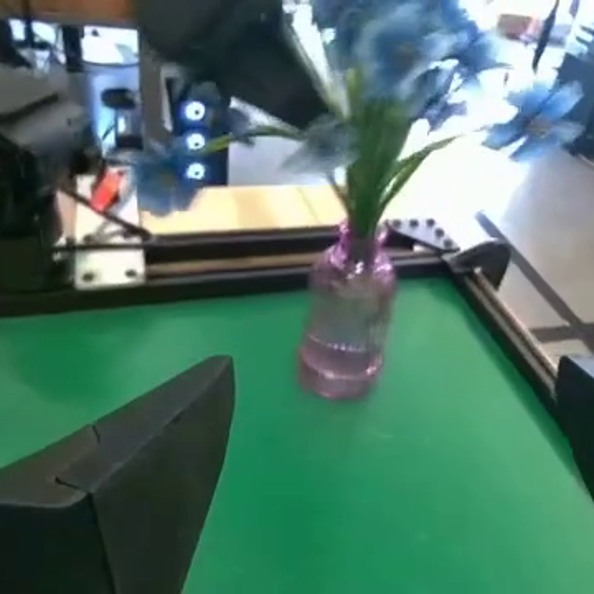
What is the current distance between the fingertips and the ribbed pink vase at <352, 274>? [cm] Roughly 23.0 cm.
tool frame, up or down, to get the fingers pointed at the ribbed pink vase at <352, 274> Down.
